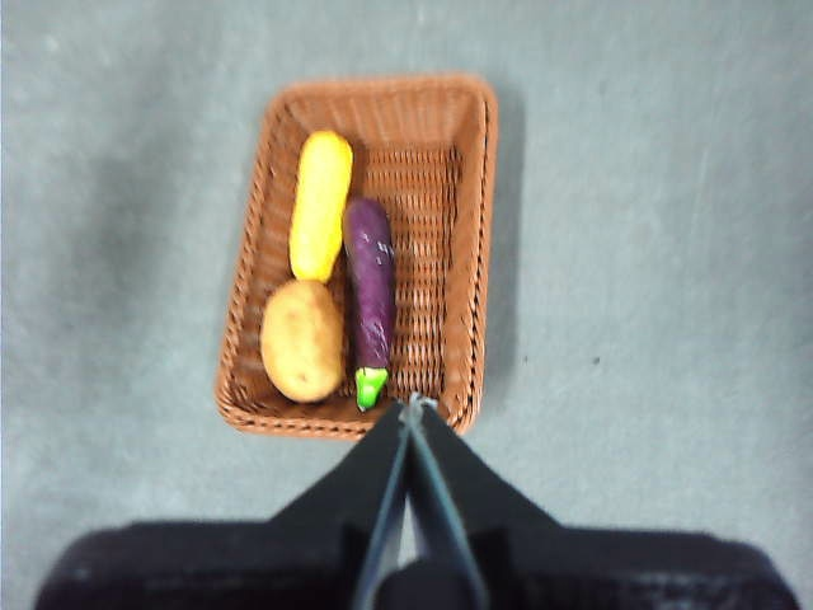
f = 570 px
1. Could a parallel gripper set to 7 centimetres close around the eggplant?
yes
2. Could a parallel gripper set to 7 centimetres close around the corn?
yes
3. Could a parallel gripper set to 3 centimetres close around the potato?
no
4. Whats the length of the eggplant
End to end, the eggplant spans about 15.6 centimetres.
